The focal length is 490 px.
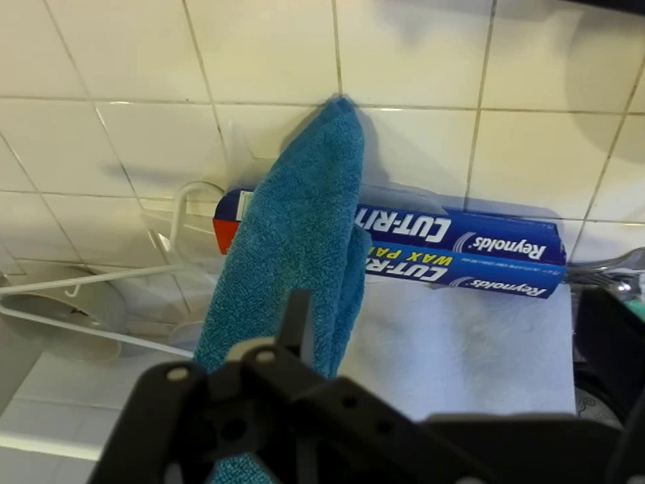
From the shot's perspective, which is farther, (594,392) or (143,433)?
(594,392)

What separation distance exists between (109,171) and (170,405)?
450 millimetres

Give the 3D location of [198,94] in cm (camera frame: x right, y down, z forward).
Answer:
(-10.3, -12.3, 41.9)

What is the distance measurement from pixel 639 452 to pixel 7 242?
0.69 meters

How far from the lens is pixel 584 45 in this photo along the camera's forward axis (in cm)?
33.3

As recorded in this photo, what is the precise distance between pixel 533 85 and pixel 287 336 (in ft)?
1.05

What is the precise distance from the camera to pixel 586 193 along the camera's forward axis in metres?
0.42

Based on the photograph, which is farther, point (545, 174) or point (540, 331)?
point (540, 331)

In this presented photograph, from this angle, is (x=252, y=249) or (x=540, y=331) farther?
(x=540, y=331)

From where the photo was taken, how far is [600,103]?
1.180 ft

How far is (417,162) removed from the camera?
16.79 inches

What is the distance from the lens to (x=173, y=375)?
0.352ft

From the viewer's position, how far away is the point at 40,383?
675 mm

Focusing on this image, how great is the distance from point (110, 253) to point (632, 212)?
0.55 m

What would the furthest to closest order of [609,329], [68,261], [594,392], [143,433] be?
[68,261] > [594,392] > [609,329] > [143,433]

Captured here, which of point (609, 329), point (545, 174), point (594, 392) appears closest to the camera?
point (609, 329)

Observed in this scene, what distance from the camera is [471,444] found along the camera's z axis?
0.285 ft

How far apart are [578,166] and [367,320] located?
253mm

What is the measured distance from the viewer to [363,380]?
1.552 feet

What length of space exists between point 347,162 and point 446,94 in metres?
0.10

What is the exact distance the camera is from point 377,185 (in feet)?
1.48

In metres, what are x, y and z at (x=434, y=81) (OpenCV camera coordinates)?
(0.085, -0.122, 0.372)

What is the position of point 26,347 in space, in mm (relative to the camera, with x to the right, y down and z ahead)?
(-414, 148, 721)
